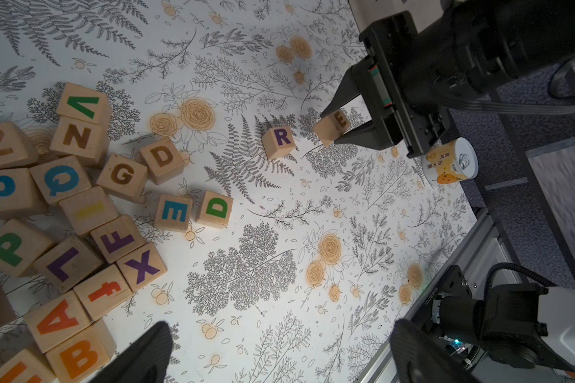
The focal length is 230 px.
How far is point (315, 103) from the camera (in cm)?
36.4
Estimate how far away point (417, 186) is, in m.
0.442
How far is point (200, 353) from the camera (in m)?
0.228
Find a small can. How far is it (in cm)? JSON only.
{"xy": [449, 163], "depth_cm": 41.6}
